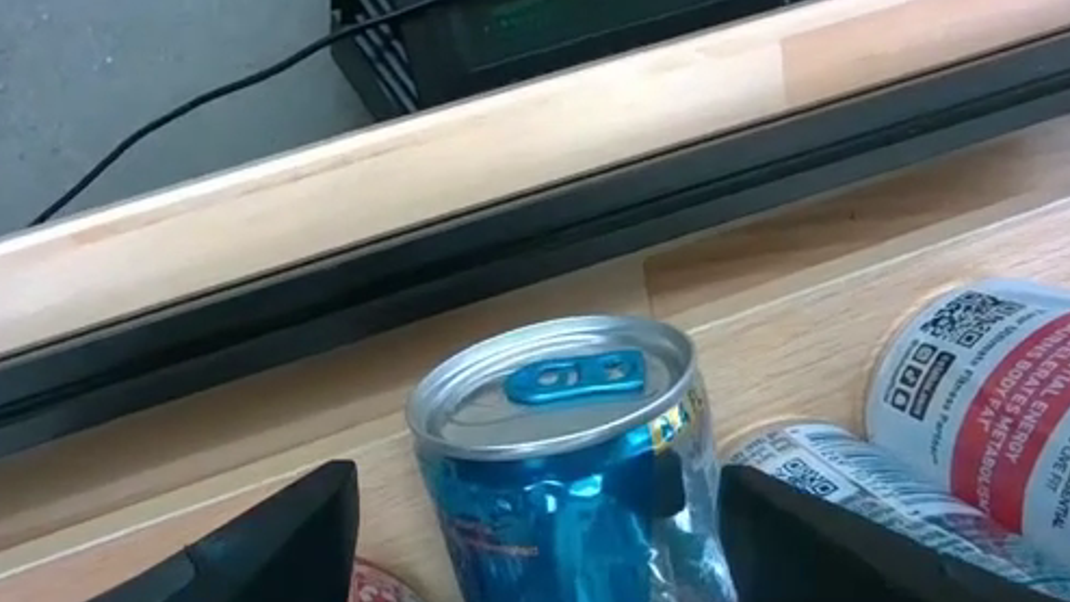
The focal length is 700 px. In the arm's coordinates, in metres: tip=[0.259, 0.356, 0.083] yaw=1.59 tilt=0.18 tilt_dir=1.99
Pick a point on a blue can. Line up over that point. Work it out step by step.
Blue can: at (583, 542)
Spot straight below the gripper: (541, 493)
Gap right in the picture ≈ 0.005 m
Gap up in the picture ≈ -0.005 m
Picture right, in the arm's axes = (cos(yaw), sin(yaw)) = (cos(1.59), sin(1.59)) = (-0.019, 1.000)
Picture up, in the arm's axes = (-sin(yaw), cos(yaw)) = (-1.000, -0.019)
Move = gap right · picture right + gap up · picture up = 0.005 · (-0.019, 1.000) + (-0.005) · (-1.000, -0.019) = (0.005, 0.005) m
New position = tip + move = (0.259, 0.356) + (0.005, 0.005) = (0.264, 0.361) m
Distance to move = √(0.005² + 0.005²) = 0.007 m
Lined up to begin with (within 0.02 m)? 0.007 < 0.02, so yes
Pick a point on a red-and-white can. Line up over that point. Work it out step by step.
Red-and-white can: at (1021, 416)
Spot straight below the gripper: (541, 493)
Gap right in the picture ≈ 0.093 m
Gap up in the picture ≈ 0.004 m
Picture right, in the arm's axes = (cos(yaw), sin(yaw)) = (cos(1.59), sin(1.59)) = (-0.019, 1.000)
Picture up, in the arm's axes = (-sin(yaw), cos(yaw)) = (-1.000, -0.019)
Move = gap right · picture right + gap up · picture up = 0.093 · (-0.019, 1.000) + 0.004 · (-1.000, -0.019) = (-0.006, 0.093) m
New position = tip + move = (0.259, 0.356) + (-0.006, 0.093) = (0.253, 0.449) m
Distance to move = √((-0.006)² + 0.093²) = 0.093 m
Lined up to begin with (within 0.02 m)? 0.093 ≥ 0.02, so no
